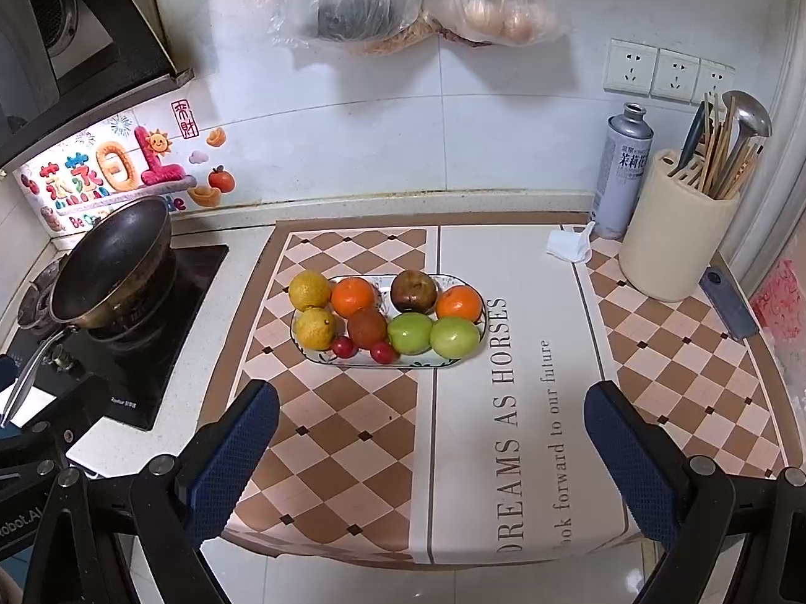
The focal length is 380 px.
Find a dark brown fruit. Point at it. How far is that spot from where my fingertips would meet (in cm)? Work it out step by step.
Where the fingertips would meet: at (433, 380), depth ~ 12.9 cm
Dark brown fruit: at (412, 291), depth ~ 51.1 cm
Ahead = object depth - fingertip depth = 51.1 - 12.9 = 38.2 cm
Right of the fingertips ~ -2.4 cm
Down from the fingertips ~ -1.5 cm
Straight-line distance = sqrt(ahead**2 + right**2 + down**2) = sqrt(38.2**2 + (-2.4)**2 + (-1.5)**2) = 38.3 cm
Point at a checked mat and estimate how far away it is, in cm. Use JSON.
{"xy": [333, 437], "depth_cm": 43.5}
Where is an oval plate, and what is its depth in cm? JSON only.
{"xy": [462, 281], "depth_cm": 56.0}
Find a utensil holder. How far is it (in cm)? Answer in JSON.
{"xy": [673, 239], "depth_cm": 46.2}
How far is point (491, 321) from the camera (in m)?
0.543
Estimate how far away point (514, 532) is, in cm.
34.1
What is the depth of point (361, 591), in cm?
82.7
